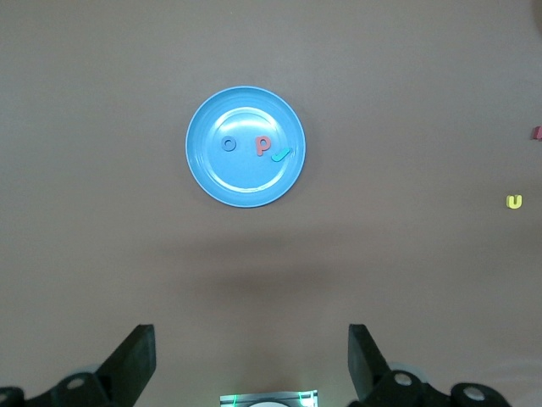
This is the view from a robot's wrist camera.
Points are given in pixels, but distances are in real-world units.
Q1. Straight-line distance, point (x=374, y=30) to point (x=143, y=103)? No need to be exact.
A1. 405 millimeters.

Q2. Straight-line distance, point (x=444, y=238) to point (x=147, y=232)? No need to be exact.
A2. 543 millimeters.

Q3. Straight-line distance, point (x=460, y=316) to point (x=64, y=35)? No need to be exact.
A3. 865 millimeters.

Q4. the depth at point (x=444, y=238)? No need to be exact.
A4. 607 millimeters.

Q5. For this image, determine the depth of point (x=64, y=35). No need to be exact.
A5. 529 millimeters.

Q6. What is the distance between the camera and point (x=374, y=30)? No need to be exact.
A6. 541 millimeters.

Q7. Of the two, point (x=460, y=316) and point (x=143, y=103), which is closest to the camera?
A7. Point (x=143, y=103).

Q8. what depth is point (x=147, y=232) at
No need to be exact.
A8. 588 millimeters.

